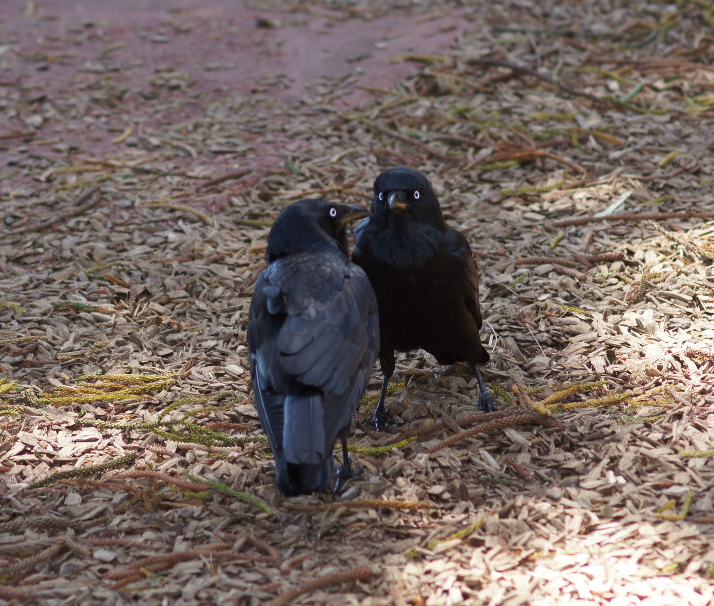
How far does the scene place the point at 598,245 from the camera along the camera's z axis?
36.1 feet

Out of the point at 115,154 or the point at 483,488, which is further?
the point at 115,154

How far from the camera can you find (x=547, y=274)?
10.6 metres

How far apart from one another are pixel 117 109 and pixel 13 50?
2865 mm

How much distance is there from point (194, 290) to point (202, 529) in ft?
14.7

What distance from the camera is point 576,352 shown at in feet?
29.5

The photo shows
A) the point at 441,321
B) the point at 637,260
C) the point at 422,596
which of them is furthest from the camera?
the point at 637,260

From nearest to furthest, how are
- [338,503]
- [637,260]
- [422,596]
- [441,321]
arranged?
[422,596] < [338,503] < [441,321] < [637,260]

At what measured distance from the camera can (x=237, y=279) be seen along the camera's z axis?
10.9 metres

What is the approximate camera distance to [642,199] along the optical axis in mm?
11937

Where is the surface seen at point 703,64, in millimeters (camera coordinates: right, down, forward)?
(3786, -2609, 15719)

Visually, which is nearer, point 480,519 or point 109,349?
point 480,519

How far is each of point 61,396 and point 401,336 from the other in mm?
2046

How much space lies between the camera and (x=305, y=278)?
7223 millimetres

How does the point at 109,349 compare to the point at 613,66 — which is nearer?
the point at 109,349

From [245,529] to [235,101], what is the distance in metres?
10.1

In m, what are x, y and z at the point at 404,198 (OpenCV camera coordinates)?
(0.27, -0.59, 8.12)

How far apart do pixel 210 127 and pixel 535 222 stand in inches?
178

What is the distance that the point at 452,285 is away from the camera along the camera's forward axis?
816 centimetres

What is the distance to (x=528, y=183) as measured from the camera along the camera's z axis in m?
12.8

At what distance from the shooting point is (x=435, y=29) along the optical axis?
17.6 meters

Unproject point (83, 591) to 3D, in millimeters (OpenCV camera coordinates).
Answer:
(-1079, 1140, 5672)

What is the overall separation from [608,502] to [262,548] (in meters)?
1.57
